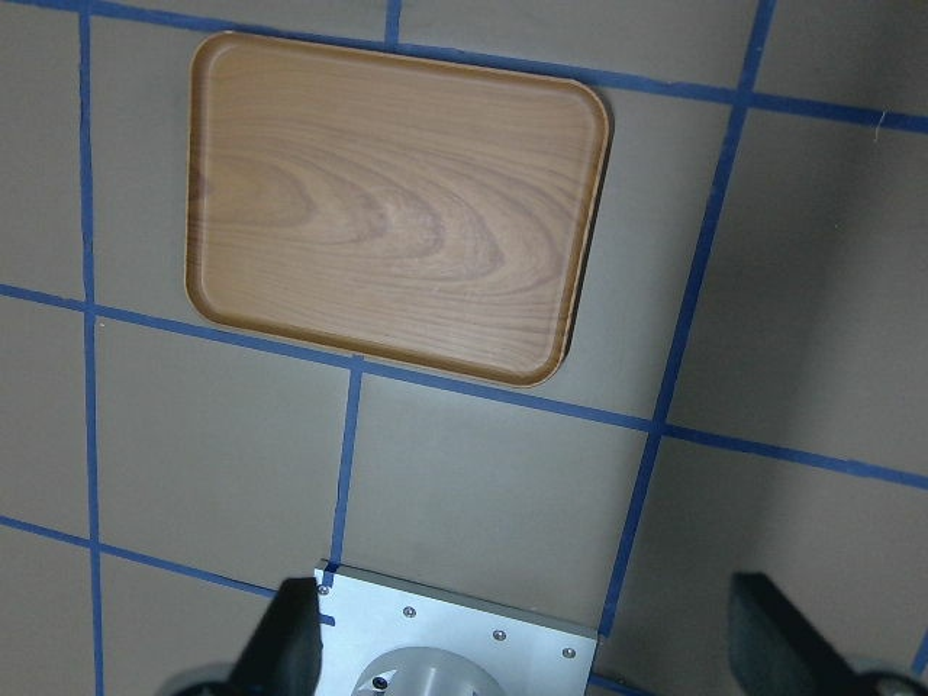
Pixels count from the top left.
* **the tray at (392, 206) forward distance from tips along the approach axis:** 353 mm
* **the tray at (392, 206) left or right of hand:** Left
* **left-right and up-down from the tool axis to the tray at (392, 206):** 69 mm left, then 128 mm up
